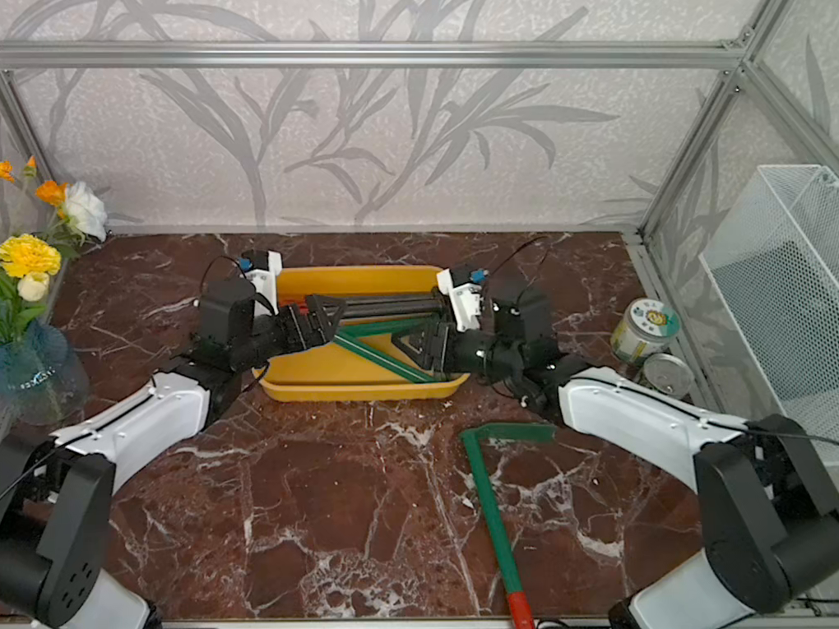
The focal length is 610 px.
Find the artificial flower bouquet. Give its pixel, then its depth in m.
(30, 253), 0.772 m
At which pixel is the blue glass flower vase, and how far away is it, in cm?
(33, 372), 88.1 cm
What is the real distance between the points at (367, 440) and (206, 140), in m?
0.61
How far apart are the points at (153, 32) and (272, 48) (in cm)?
19.0
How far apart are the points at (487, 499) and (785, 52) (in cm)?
80.3
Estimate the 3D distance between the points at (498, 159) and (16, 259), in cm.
83.8
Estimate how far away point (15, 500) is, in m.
0.45
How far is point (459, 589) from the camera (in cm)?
80.7
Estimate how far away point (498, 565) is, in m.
0.82
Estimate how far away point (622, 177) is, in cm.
118.8
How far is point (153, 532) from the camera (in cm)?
85.9
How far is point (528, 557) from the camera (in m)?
0.83
